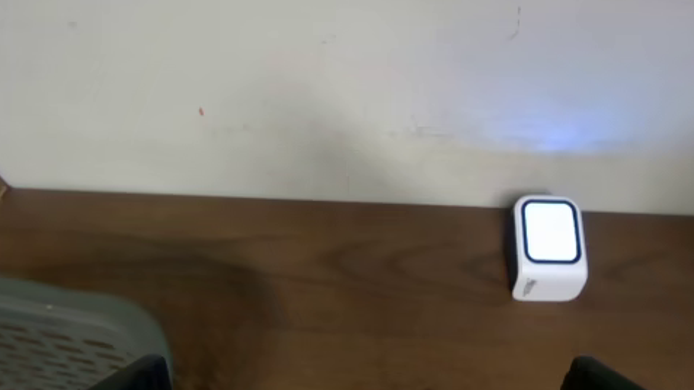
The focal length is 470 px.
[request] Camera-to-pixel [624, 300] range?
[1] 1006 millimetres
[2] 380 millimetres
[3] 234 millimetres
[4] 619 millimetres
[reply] 4
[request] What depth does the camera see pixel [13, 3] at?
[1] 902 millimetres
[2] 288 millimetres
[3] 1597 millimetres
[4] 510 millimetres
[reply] 4
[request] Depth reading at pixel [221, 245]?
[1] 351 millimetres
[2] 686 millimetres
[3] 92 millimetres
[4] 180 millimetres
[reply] 2
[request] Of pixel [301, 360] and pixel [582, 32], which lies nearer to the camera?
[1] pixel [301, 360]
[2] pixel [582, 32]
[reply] 2
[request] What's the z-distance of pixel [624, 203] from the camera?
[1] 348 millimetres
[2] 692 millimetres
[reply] 2
